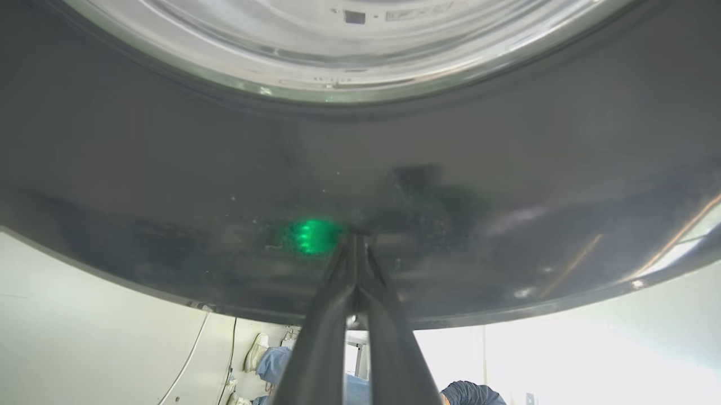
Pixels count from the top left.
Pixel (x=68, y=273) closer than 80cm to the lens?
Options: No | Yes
Yes
